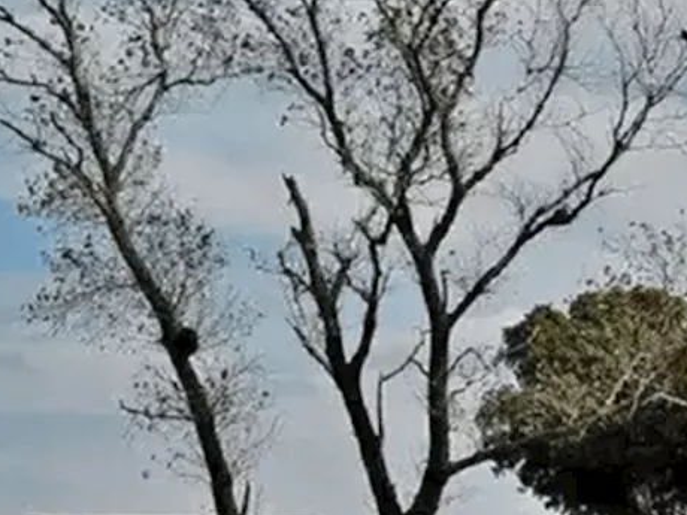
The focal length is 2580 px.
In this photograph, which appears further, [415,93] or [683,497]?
[683,497]

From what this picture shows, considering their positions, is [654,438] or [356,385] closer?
[356,385]

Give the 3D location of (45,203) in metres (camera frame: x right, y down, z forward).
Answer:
(-4.55, -0.82, 39.59)

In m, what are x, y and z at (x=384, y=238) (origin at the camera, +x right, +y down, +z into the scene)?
(0.61, -0.29, 38.13)

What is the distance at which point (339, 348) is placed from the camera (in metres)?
38.6

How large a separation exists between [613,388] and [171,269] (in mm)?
7038

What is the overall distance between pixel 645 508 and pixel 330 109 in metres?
22.8

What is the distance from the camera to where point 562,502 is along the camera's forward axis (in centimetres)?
6050

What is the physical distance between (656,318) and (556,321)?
53.2ft

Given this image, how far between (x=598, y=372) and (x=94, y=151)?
8.53 metres

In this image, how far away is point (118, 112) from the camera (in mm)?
39269

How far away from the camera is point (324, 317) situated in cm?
3851

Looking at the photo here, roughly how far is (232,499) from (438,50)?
7548mm

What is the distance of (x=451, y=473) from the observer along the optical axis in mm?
38459

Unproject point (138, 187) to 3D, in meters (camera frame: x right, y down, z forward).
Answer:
(-3.15, -1.08, 39.79)

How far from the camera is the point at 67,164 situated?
3916 cm

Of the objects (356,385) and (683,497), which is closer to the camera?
(356,385)

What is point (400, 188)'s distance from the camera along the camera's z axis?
3773cm

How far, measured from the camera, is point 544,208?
3813cm

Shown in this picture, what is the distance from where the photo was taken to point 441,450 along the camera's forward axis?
126 ft

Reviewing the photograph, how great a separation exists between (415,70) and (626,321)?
6516mm
